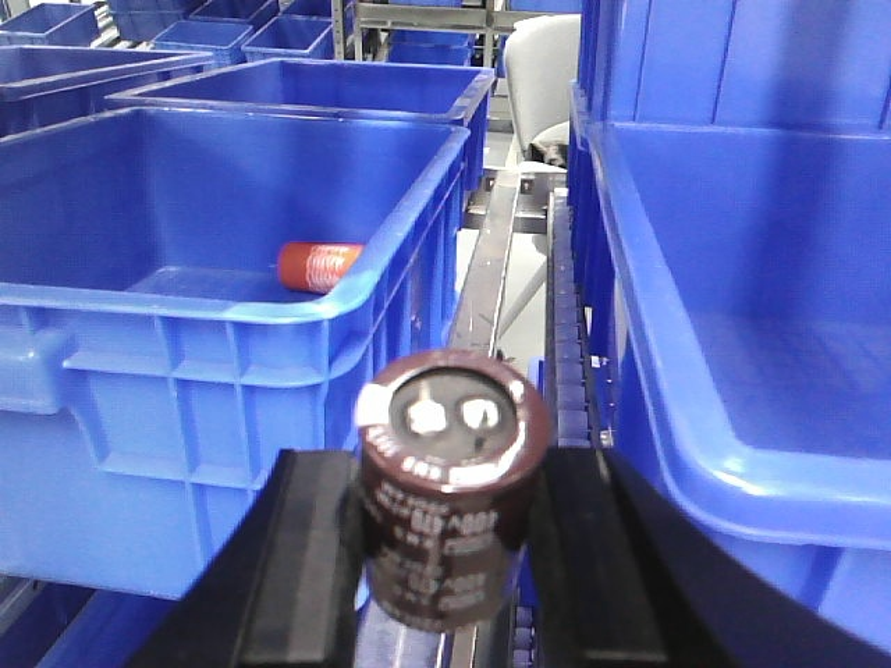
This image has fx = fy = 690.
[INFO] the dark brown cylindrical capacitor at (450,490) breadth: 2.4 cm
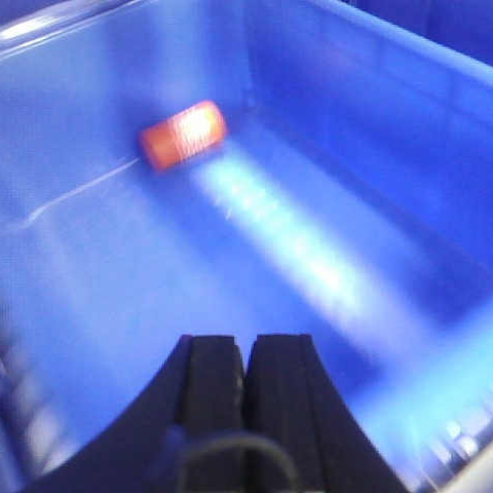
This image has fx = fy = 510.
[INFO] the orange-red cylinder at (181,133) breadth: 4.8 cm
